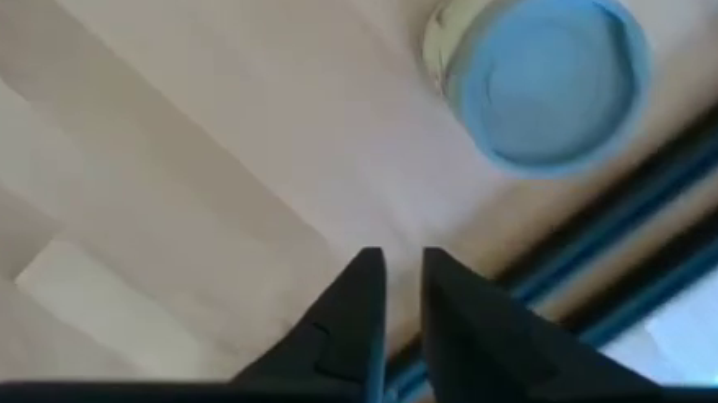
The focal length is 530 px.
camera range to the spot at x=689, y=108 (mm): 278
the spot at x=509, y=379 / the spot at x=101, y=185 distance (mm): 257
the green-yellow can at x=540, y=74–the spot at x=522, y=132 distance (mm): 21
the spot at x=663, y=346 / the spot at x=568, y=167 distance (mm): 201
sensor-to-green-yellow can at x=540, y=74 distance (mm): 185
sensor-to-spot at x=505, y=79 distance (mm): 184
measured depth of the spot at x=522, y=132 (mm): 191
